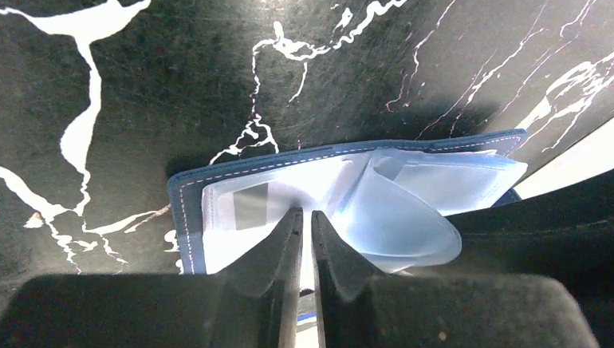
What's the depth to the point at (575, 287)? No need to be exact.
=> Looking through the camera, the point at (575, 287) is about 4 inches away.
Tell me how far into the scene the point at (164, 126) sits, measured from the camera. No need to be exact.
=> Seen from the camera, the point at (164, 126) lies at a depth of 4 inches.
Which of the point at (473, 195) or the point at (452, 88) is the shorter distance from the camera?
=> Looking at the point at (473, 195) and the point at (452, 88), the camera sits closer to the point at (452, 88).
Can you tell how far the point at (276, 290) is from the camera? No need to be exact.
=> From the look of it, the point at (276, 290) is 3 inches from the camera.
